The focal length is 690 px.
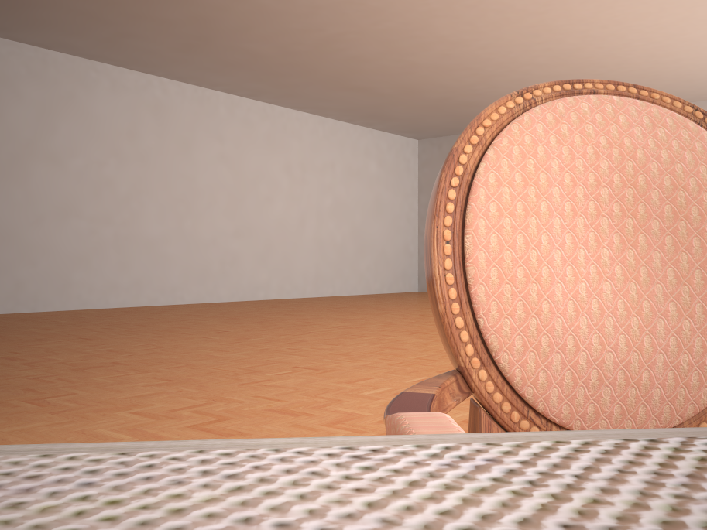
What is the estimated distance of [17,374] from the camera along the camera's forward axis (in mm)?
4540

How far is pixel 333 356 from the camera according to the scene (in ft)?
17.8

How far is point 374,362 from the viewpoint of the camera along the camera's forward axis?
16.6ft

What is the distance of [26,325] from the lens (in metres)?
8.21

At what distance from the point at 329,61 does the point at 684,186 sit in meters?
10.9

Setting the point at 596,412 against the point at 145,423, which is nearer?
the point at 596,412

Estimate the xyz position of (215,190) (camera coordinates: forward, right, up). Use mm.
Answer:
(13006, -2595, 1400)

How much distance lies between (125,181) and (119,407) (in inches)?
345

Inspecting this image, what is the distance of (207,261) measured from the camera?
12873 millimetres

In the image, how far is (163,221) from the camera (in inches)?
478

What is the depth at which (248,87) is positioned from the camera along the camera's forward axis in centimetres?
1274

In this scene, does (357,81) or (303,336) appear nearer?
(303,336)

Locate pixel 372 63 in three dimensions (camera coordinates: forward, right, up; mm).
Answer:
(11164, 304, 3285)

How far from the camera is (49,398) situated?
3.73 meters

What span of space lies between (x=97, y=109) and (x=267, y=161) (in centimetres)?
370

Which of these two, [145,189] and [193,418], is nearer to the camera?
[193,418]

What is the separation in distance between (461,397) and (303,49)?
1042 cm

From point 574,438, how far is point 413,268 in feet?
58.3

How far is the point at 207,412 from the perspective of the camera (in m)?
3.37

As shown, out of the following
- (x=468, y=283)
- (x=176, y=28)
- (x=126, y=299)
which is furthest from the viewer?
(x=126, y=299)

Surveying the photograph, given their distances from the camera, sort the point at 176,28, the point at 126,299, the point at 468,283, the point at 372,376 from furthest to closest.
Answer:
1. the point at 126,299
2. the point at 176,28
3. the point at 372,376
4. the point at 468,283

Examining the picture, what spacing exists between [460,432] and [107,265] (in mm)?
11655

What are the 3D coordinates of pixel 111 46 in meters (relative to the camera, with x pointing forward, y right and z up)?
(10.39, -3.63, 3.29)
